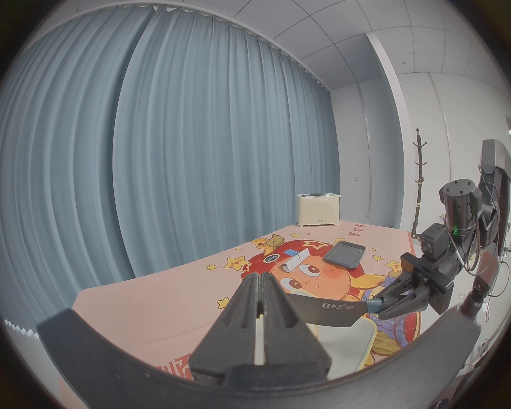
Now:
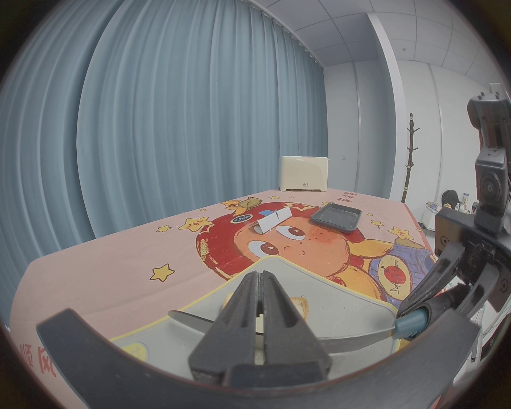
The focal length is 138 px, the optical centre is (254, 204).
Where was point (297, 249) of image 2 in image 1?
[314, 284]
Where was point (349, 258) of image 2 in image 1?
[349, 289]
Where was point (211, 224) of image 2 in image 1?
[249, 264]
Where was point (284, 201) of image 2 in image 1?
[303, 239]
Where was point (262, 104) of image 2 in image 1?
[277, 138]
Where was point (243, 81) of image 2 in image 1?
[259, 118]
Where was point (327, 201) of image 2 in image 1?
[338, 237]
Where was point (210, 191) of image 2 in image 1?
[233, 222]
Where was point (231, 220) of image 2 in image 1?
[264, 260]
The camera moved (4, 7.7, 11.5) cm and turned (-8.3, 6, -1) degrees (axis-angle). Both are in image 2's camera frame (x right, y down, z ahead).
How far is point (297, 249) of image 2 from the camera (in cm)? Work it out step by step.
Match in image 1: (314, 284)
Lens distortion: too large to triangulate
Depth by eye ≈ 22.3 cm
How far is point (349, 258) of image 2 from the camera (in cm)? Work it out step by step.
Match in image 1: (349, 289)
Lens distortion: too large to triangulate
Depth by eye ≈ 18.6 cm
